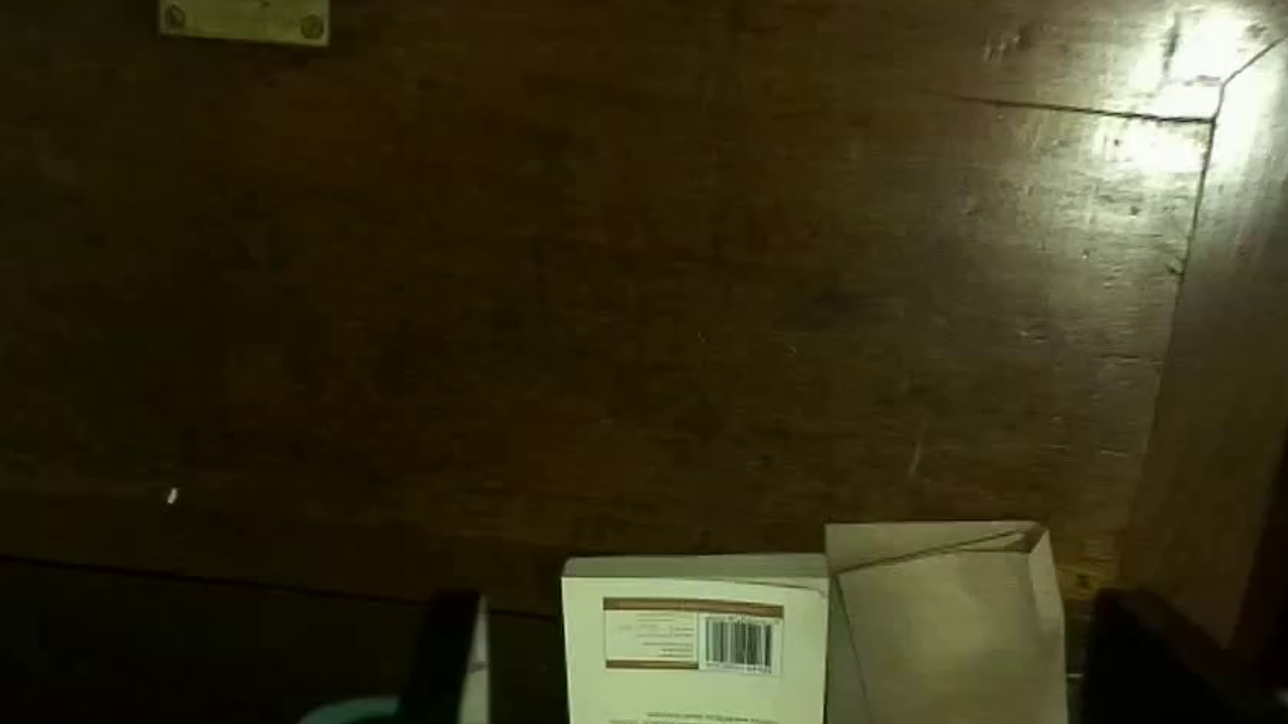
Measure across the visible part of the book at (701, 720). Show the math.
Actual span ≈ 12.5 cm
Endpoints: (569, 720), (824, 720)
Apparent span = 824 − 569 = 255 px
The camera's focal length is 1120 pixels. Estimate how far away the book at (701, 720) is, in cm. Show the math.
Distance from the camera = focal length × actual span ÷ apparent span = 1120 × 12.5 ÷ 255 = 54.9 cm
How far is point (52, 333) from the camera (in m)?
0.553
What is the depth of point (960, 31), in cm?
45.9
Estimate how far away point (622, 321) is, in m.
0.516
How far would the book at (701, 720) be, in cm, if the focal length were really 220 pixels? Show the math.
Distance from the camera = focal length × actual span ÷ apparent span = 220 × 12.5 ÷ 255 = 10.8 cm
